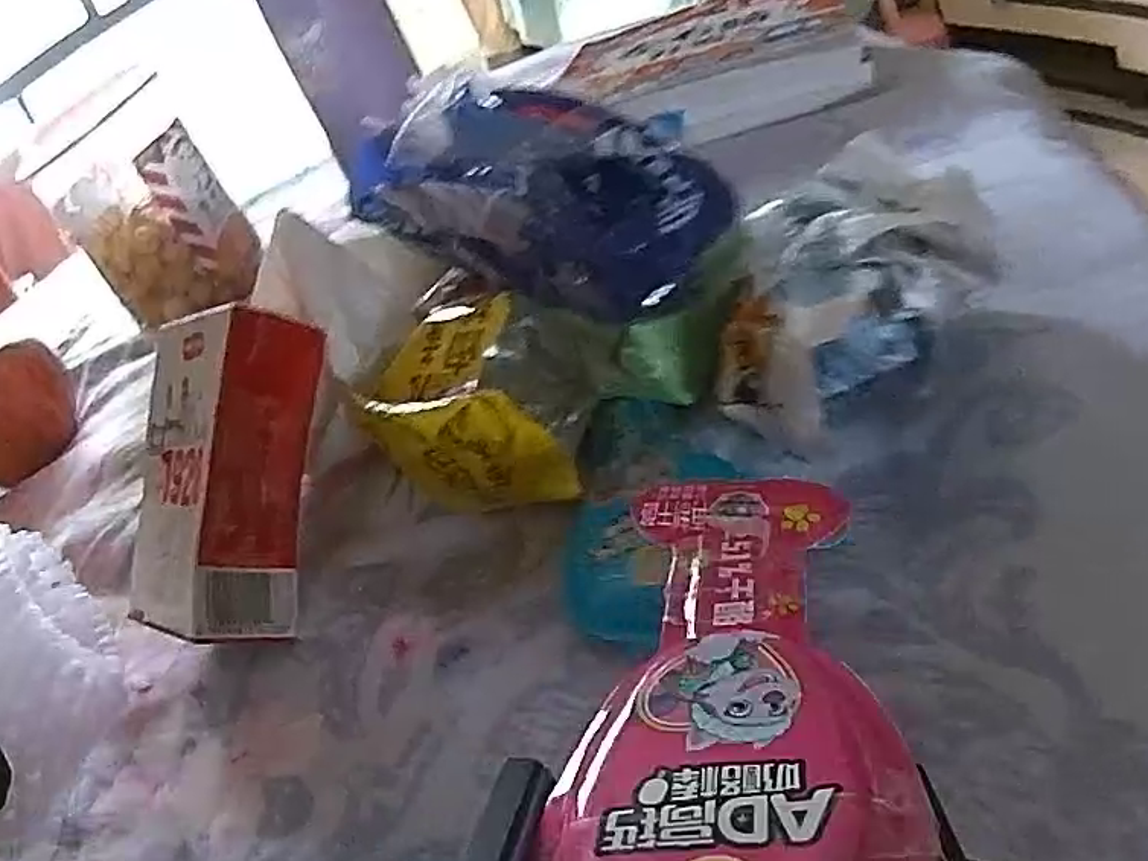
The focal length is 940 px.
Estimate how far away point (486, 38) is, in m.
2.01
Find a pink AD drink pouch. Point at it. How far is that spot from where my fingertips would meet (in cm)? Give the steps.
Where the fingertips would meet: at (711, 798), depth ~ 12.9 cm
Pink AD drink pouch: at (740, 841), depth ~ 8.7 cm
Forward = object depth - fingertip depth = 8.7 - 12.9 = -4.2 cm
Right of the fingertips ~ 0.2 cm
Down from the fingertips ~ -0.7 cm
Straight-line distance = sqrt(forward**2 + right**2 + down**2) = sqrt((-4.2)**2 + 0.2**2 + (-0.7)**2) = 4.3 cm
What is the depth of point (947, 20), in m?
1.54
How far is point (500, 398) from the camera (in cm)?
19.1
